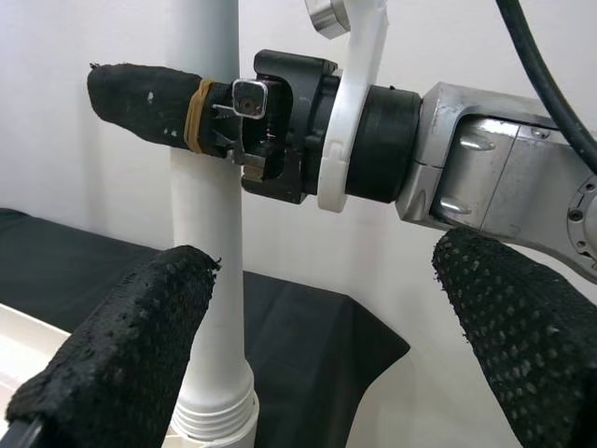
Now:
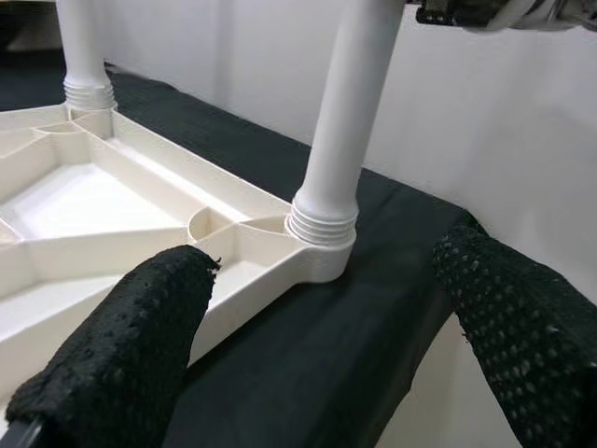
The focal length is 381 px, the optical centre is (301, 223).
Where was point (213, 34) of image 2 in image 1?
[60, 155]
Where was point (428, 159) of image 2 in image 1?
[304, 253]
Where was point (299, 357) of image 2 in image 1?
out of view
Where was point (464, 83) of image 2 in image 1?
hidden
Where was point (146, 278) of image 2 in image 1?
on the gripper
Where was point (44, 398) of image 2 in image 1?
on the gripper
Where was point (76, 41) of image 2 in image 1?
out of view
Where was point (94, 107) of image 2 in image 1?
out of view
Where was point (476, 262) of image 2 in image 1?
on the gripper
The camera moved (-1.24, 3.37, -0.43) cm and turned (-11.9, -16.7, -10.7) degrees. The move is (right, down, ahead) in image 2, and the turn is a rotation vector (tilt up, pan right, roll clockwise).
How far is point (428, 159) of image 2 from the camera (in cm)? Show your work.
In image 1: (304, 253)
Lens distortion: small
With the camera's turn undone = (304, 253) rotated by (11.9, 16.7, 10.7) degrees = (420, 184)
Disparity in y = 184 - 159 = 25 px
Pixels from centre = 184 - 223 = -39 px
Depth = (focal length · move down - pixels from centre · move ahead) / disparity = (381 · 3.37 - (-39) · (-0.43)) / 25 = (1283.97 - 16.77) / 25 = 1267.2 / 25 = 50.7 cm
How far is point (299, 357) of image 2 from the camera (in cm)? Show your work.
In image 1: out of view, so can't triangulate
Estimated depth ≈ 27.0 cm
